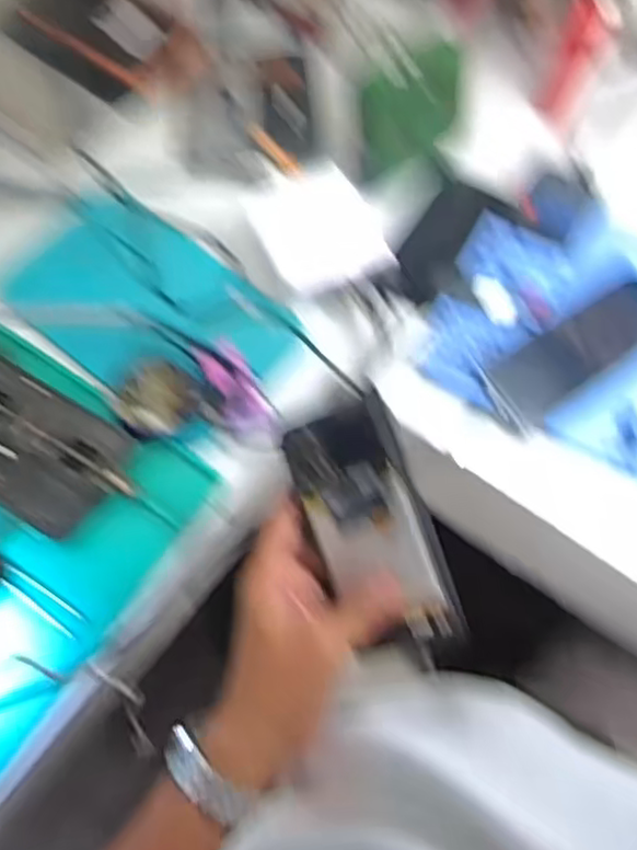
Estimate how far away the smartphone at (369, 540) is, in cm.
45.1
